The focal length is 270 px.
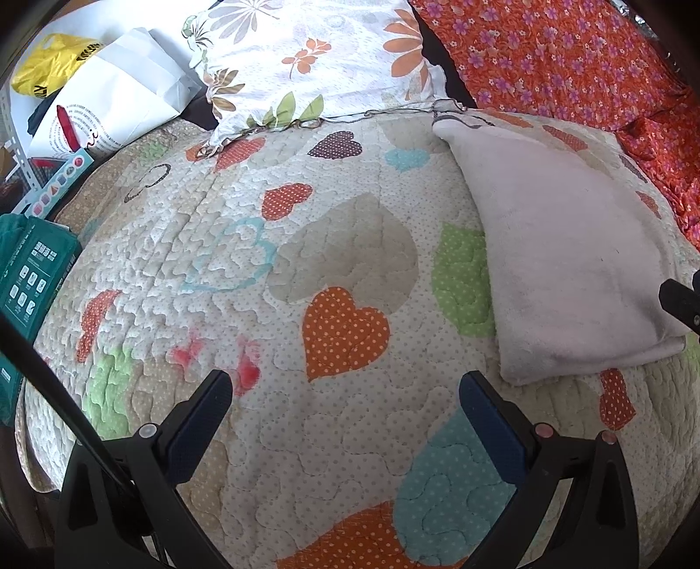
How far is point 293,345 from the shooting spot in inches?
6.27

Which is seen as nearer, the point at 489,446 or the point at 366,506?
the point at 489,446

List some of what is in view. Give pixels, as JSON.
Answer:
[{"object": "white paper bag", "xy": [118, 101]}, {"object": "yellow bag", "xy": [48, 66]}]

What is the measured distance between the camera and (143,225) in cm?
28.5

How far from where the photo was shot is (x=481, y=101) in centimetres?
39.3

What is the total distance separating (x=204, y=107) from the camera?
0.459m

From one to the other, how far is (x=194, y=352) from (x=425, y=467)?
16.1 cm

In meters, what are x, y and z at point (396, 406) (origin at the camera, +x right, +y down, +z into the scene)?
(0.026, 0.059, 0.129)

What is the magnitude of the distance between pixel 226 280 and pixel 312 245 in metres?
0.076

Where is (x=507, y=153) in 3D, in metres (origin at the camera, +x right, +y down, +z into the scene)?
(0.131, -0.114, 0.168)

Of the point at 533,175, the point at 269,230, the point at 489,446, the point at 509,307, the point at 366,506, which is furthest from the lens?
the point at 269,230

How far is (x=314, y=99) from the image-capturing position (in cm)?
34.1

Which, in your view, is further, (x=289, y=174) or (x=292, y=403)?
(x=289, y=174)

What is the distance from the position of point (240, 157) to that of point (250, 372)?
33.2 cm

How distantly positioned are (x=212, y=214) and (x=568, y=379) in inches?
14.09

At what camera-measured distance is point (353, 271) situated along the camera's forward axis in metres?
0.190

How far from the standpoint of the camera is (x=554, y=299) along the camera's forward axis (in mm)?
107

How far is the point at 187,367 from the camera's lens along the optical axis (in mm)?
156
